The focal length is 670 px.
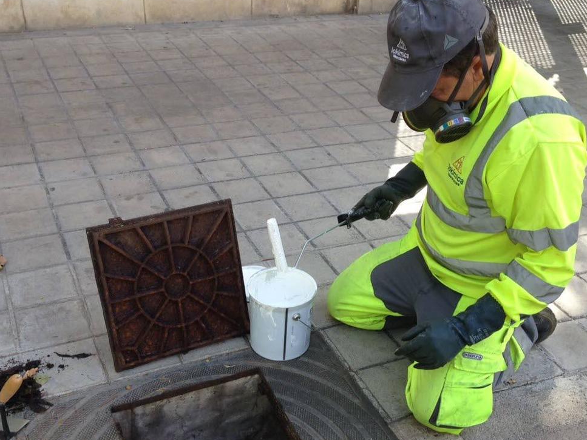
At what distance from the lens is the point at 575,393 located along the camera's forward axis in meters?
3.15

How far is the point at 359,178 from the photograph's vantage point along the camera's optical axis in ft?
16.2

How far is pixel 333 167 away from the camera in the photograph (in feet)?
16.6

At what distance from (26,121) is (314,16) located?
475 cm

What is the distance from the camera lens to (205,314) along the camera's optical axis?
3.24 meters

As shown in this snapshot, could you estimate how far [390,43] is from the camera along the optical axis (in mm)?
2513

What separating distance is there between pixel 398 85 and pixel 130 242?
136cm

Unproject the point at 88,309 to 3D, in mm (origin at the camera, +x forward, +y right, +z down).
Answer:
(3438, -1054, 460)

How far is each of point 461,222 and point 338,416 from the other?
39.4 inches

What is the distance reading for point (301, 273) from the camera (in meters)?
3.21

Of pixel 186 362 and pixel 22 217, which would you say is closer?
pixel 186 362

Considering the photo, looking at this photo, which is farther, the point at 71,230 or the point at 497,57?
the point at 71,230

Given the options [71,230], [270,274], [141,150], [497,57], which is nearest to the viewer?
[497,57]

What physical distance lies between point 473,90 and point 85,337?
2132mm

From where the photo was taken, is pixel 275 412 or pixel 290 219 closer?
pixel 275 412

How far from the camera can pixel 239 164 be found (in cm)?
499

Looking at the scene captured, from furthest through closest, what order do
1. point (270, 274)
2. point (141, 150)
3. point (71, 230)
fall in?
point (141, 150)
point (71, 230)
point (270, 274)

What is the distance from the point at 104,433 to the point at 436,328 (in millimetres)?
1427

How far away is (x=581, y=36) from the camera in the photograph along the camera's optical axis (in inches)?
345

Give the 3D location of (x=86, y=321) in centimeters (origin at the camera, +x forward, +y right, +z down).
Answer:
(336, -104, 51)

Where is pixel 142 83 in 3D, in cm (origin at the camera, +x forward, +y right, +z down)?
(633, -143, -130)

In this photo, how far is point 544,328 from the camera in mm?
3317

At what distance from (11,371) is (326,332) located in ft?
4.94
